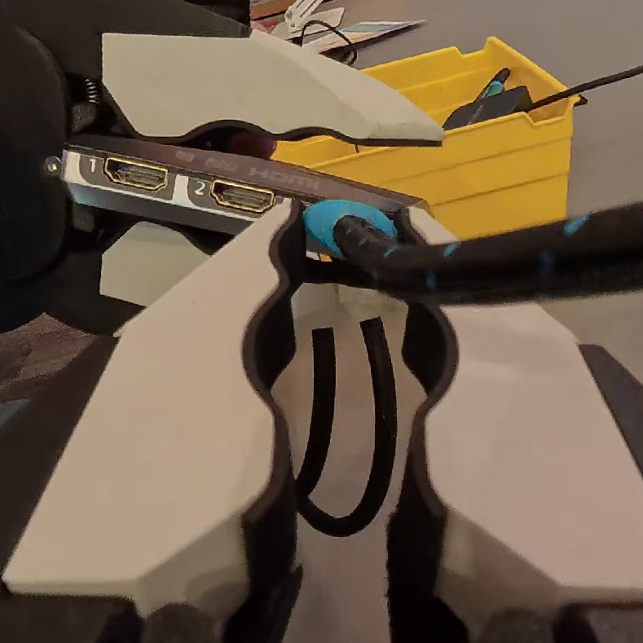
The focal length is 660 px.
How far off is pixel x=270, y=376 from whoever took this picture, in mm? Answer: About 108 mm
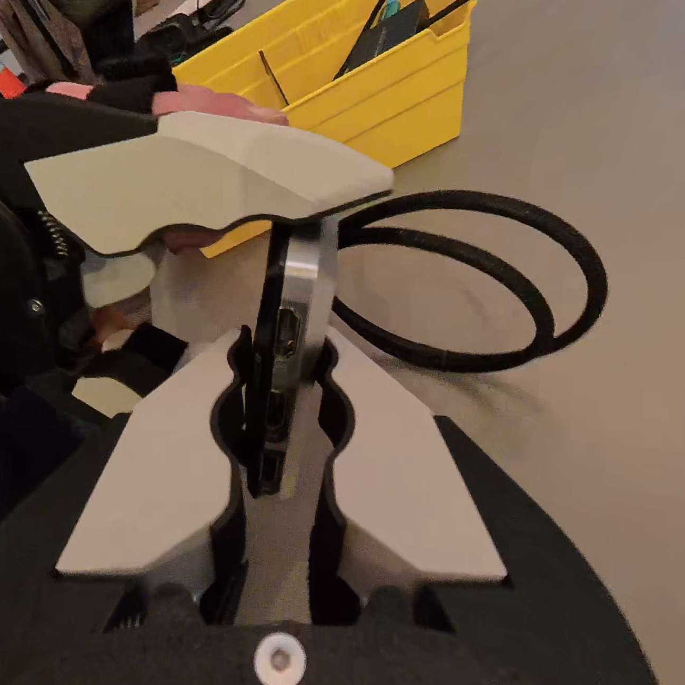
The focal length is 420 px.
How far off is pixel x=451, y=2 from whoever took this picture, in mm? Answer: About 361 mm
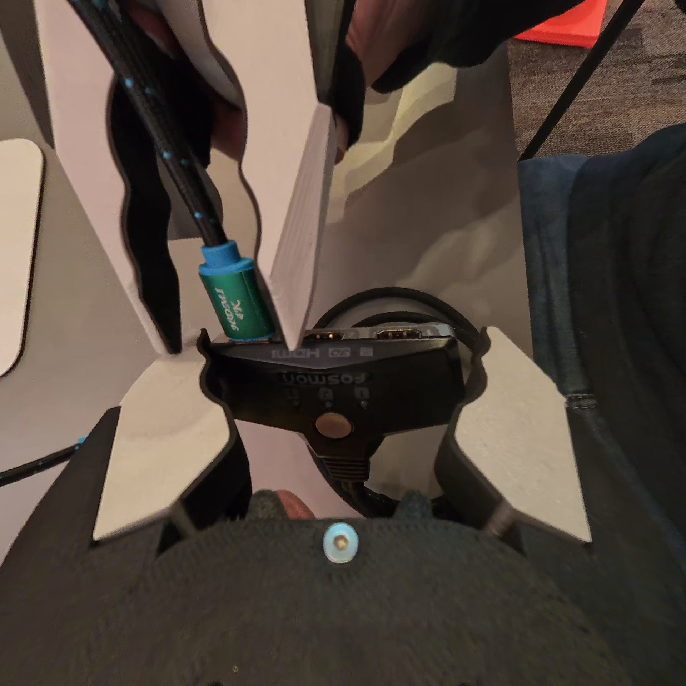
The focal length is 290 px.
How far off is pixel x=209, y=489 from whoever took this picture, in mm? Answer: About 64 mm
